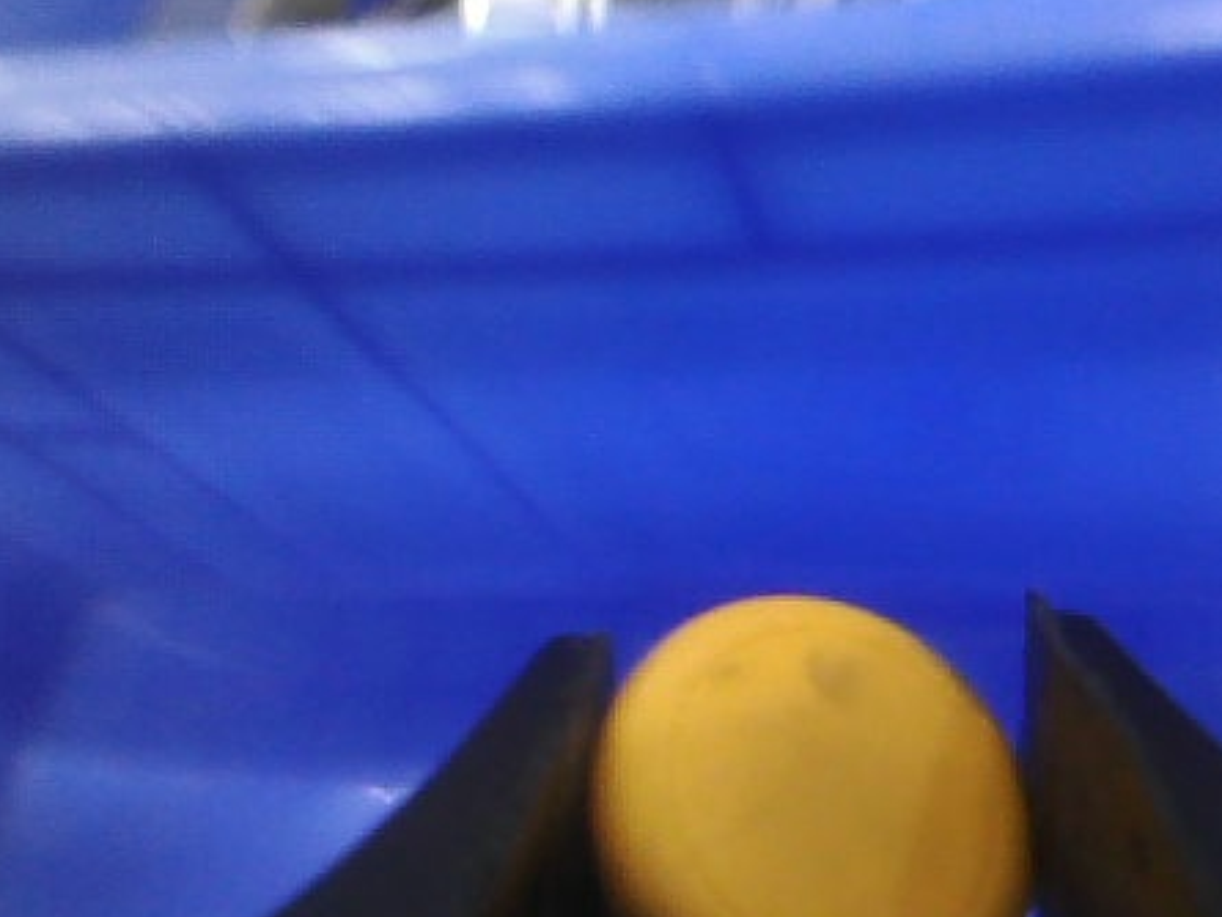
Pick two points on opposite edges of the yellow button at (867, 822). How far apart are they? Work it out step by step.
True size: about 3.2 cm
Edges: (597, 822), (1025, 822)
Size in pixels = 1025 - 597 = 428 px
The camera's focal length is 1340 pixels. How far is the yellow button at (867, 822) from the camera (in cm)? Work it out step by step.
Distance from the camera = focal length * true size / size in pixels = 1340 * 3.2 / 428 = 10.0 cm
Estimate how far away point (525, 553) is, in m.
0.25
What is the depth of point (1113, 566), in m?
0.23
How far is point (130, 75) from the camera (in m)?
0.17
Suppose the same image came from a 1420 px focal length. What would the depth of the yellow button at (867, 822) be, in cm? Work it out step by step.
Distance from the camera = focal length * true size / size in pixels = 1420 * 3.2 / 428 = 10.6 cm
